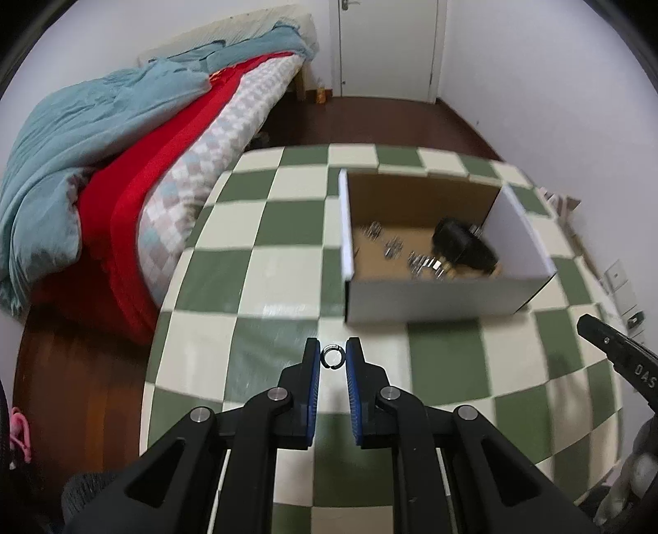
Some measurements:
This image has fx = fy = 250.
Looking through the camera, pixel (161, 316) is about 0.218 meters away.
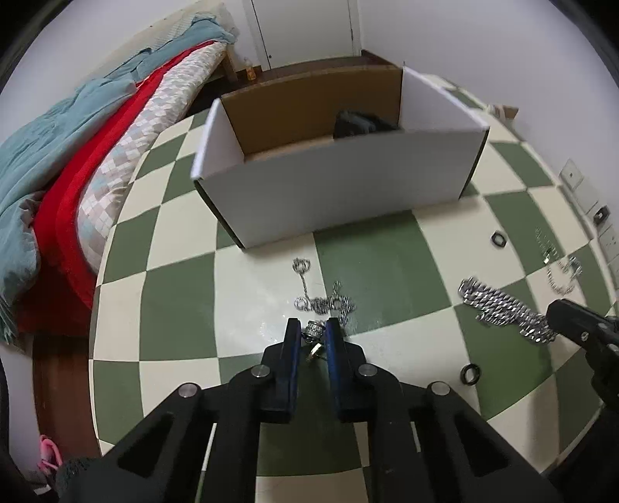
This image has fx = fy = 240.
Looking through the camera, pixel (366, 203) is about 0.150 meters away.
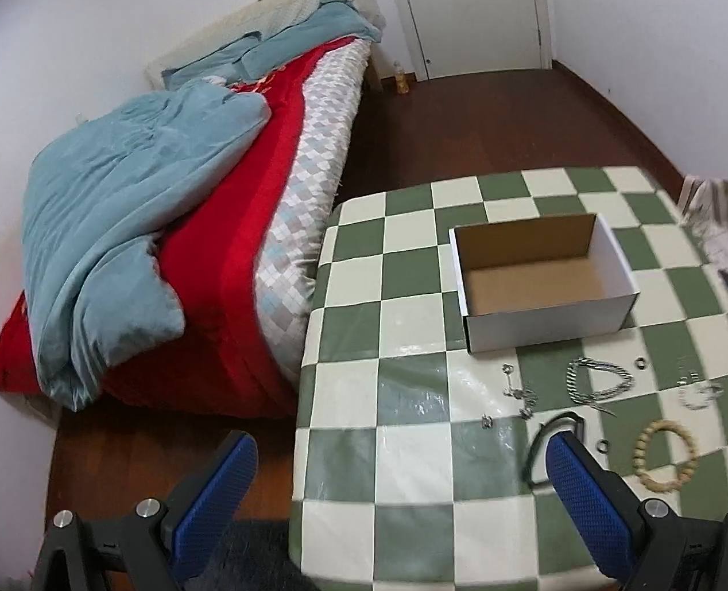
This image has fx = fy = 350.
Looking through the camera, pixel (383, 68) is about 1.982 meters away.
